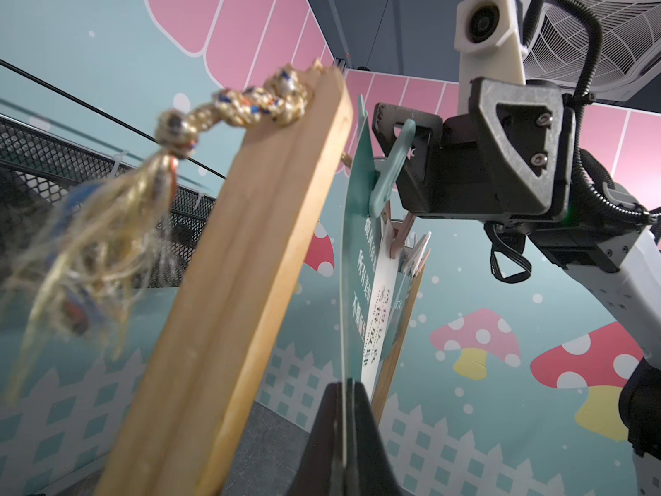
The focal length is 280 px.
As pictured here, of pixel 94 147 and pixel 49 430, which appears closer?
pixel 94 147

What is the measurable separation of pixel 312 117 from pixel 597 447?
856mm

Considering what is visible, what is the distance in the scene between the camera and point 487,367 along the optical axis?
637 millimetres

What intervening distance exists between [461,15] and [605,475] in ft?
2.754

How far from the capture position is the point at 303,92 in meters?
0.068

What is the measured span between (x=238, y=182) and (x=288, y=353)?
0.787 metres

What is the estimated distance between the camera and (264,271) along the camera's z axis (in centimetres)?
6.2

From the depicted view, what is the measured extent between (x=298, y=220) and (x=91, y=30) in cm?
43.1

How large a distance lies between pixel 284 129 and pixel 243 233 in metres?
0.026

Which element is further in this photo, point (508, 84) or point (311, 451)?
point (508, 84)

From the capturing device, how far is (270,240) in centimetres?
6.3

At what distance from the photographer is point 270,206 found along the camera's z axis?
0.213 feet

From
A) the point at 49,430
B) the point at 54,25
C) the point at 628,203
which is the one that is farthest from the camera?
the point at 49,430

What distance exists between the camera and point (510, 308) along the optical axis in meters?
0.633

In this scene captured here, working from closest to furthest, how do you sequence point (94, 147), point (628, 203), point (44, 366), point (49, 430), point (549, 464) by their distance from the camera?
point (628, 203) < point (94, 147) < point (44, 366) < point (49, 430) < point (549, 464)

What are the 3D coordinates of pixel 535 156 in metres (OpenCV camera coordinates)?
(0.104, -0.044, 0.136)

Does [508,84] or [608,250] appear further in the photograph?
[608,250]

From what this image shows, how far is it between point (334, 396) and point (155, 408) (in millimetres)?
46

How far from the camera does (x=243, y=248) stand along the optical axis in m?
0.065

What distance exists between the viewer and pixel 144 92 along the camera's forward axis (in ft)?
1.268

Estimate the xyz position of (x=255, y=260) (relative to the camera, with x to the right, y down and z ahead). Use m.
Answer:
(-0.017, 0.002, 0.063)

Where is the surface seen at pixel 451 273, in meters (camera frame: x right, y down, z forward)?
(0.302, 0.059, 0.679)

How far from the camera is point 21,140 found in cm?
26.7
